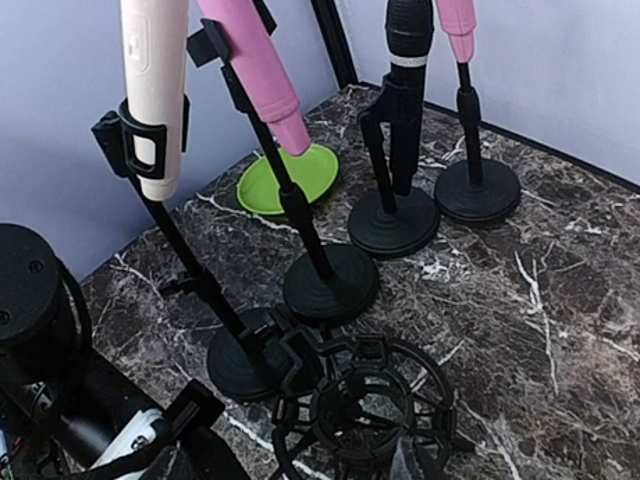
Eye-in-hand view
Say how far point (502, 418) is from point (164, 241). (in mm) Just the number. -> 517
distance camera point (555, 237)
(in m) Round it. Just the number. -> 0.49
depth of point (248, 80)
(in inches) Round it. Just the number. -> 12
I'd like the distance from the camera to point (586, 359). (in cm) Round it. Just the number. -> 39
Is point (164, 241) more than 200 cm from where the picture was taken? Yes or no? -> No
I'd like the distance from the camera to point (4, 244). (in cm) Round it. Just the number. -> 17
